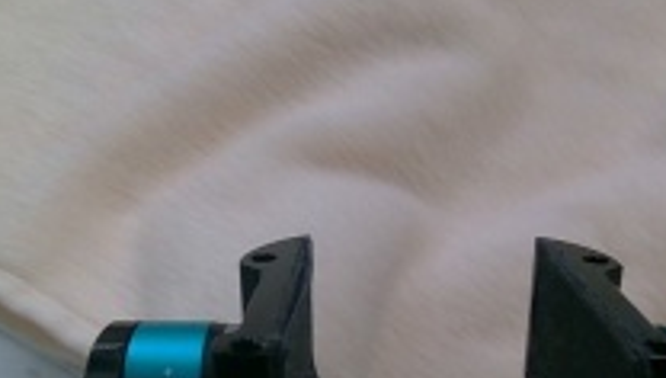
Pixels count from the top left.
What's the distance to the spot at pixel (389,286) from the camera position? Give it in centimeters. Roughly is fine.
18 centimeters
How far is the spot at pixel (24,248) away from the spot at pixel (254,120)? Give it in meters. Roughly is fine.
0.08 meters
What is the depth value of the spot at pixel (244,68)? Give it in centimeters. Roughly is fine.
24 centimeters
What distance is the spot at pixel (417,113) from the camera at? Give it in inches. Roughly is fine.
9 inches
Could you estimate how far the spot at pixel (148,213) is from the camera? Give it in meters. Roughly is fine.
0.20 meters
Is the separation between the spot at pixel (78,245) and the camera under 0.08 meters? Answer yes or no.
No
